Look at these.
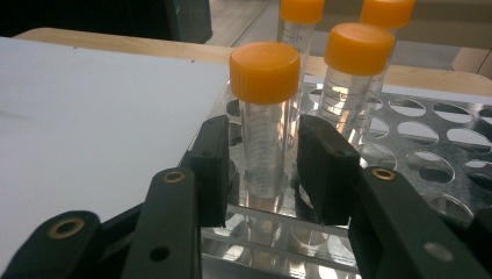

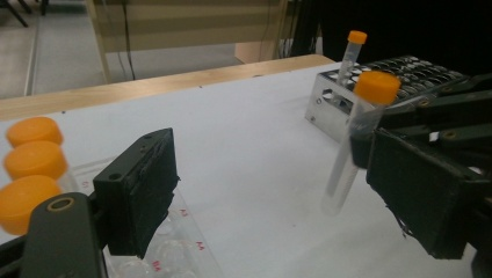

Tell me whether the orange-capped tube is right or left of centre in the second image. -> left
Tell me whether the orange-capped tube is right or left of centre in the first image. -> right
